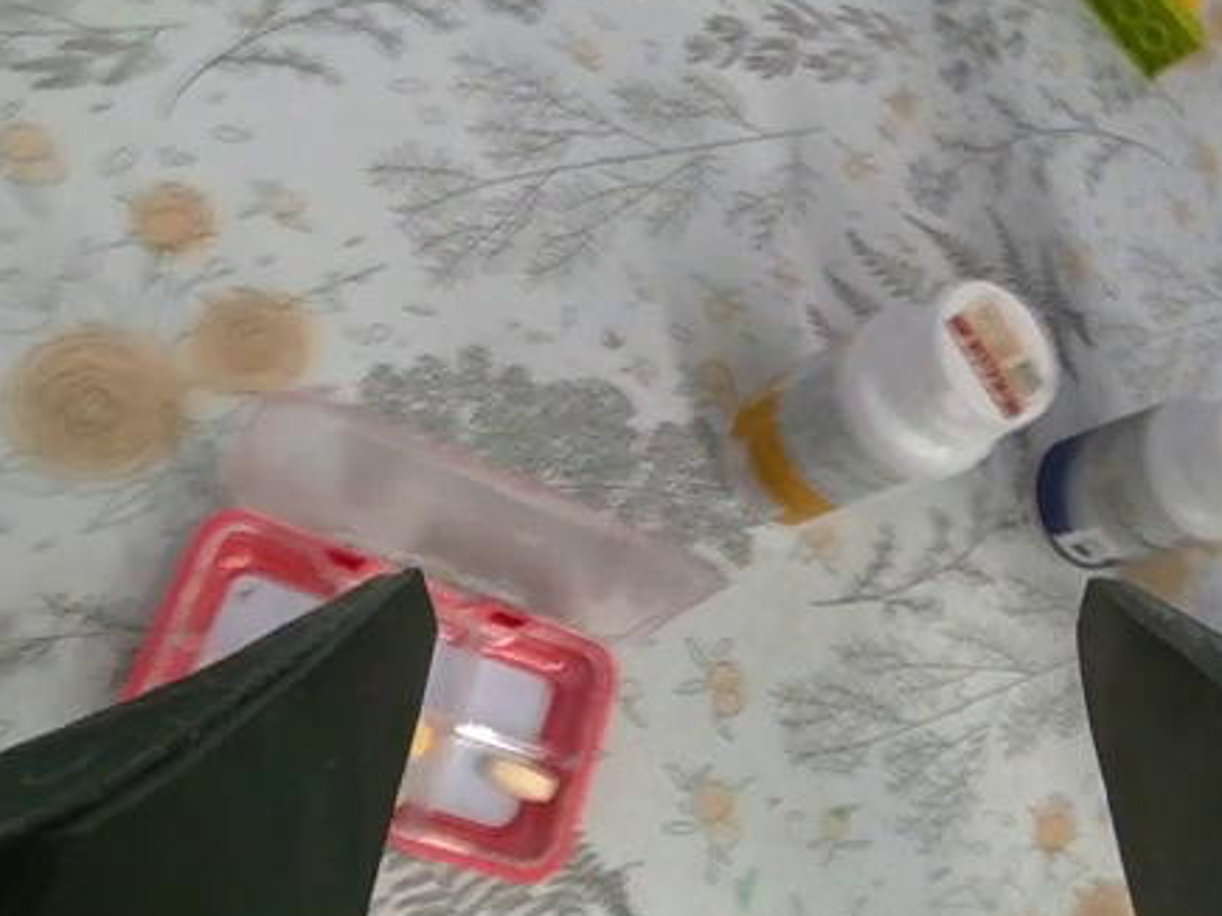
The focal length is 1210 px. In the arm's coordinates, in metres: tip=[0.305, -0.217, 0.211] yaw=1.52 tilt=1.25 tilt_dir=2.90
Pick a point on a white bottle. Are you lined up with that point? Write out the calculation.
White bottle: at (889, 414)
Where the gripper would land, going straight down: (369, 731)
Offset right in the picture: about 0.104 m
Offset up in the picture: about 0.079 m
Picture right, in the arm's axes = (cos(yaw), sin(yaw)) = (cos(1.52), sin(1.52)) = (0.051, 0.999)
Picture up, in the arm's axes = (-sin(yaw), cos(yaw)) = (-0.999, 0.051)
Move = offset right * picture right + offset up * picture up = 0.104 * (0.051, 0.999) + 0.079 * (-0.999, 0.051) = (-0.074, 0.108) m
New position = tip + move = (0.305, -0.217) + (-0.074, 0.108) = (0.231, -0.109) m
Length of the move = sqrt((-0.074)^2 + 0.108^2) = 0.131 m
Lined up (within 0.02 m)? 0.131 >= 0.02, so no
